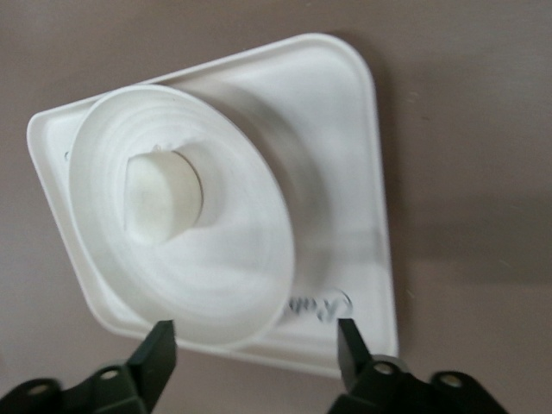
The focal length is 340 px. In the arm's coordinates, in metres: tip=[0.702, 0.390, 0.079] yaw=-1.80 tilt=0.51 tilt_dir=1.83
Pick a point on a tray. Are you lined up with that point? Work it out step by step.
Tray: pixel (297, 92)
Where the gripper would land: (311, 260)
Gap right in the image ≈ -0.011 m
Gap up in the image ≈ 0.109 m
Image right, in the arm's axes = (cos(yaw), sin(yaw)) = (cos(-1.80), sin(-1.80)) = (-0.227, -0.974)
Image up, in the arm's axes = (-sin(yaw), cos(yaw)) = (0.974, -0.227)
Move = gap right × image right + gap up × image up = -0.011 × (-0.227, -0.974) + 0.109 × (0.974, -0.227) = (0.109, -0.014) m
Target = tip + move = (0.702, 0.390) + (0.109, -0.014) = (0.811, 0.376) m
Distance to move = √(0.109² + (-0.014)²) = 0.110 m
Lined up (within 0.02 m)? 0.110 ≥ 0.02, so no
